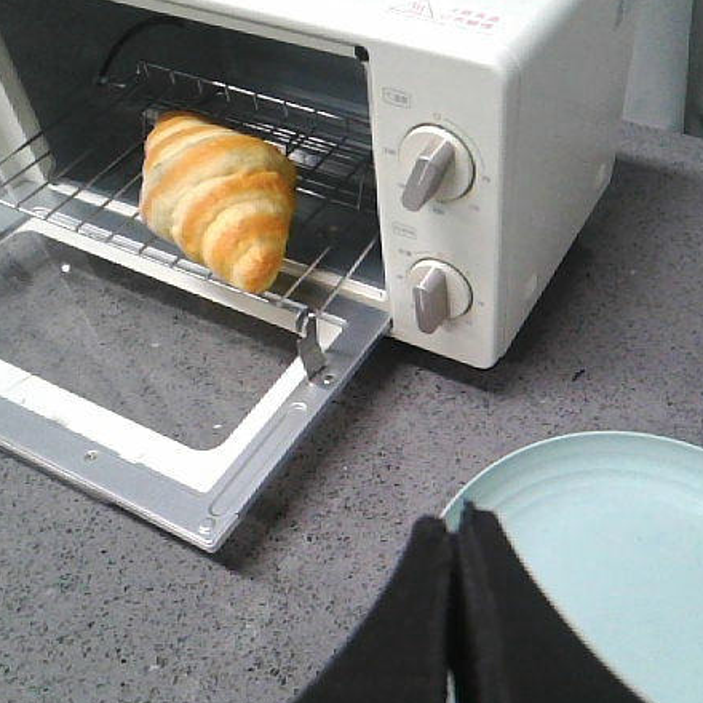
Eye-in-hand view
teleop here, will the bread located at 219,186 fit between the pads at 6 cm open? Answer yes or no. No
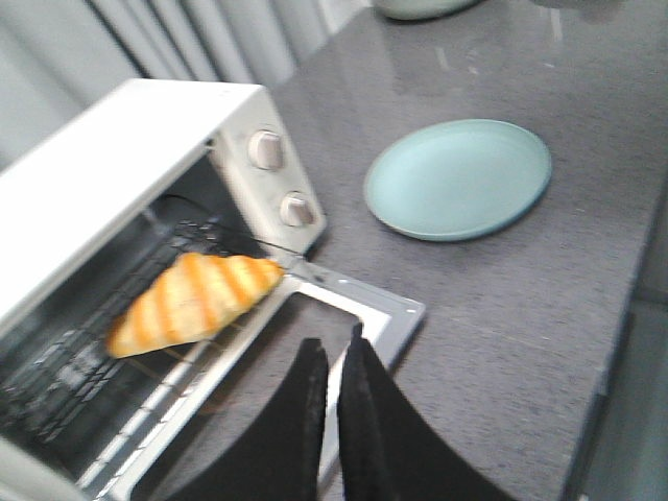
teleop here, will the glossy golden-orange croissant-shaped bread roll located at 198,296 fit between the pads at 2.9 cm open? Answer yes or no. No
